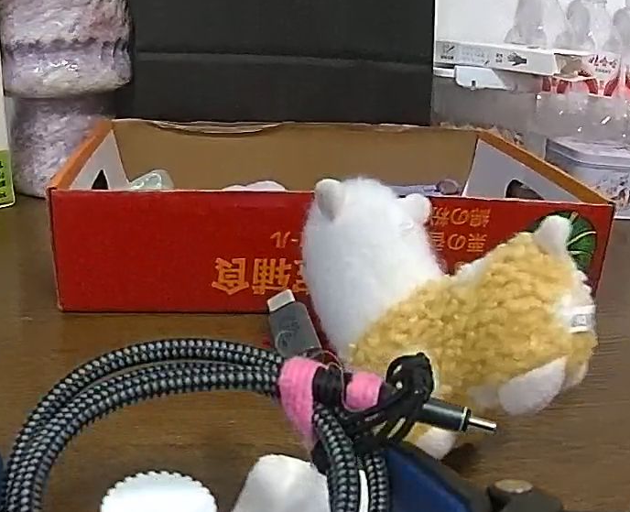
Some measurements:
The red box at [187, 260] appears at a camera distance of 35.7 centimeters.
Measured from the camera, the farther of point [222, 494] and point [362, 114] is point [362, 114].
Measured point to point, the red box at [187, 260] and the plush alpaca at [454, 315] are 17.1 centimeters apart.
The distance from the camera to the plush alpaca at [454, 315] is 23.2 centimeters.
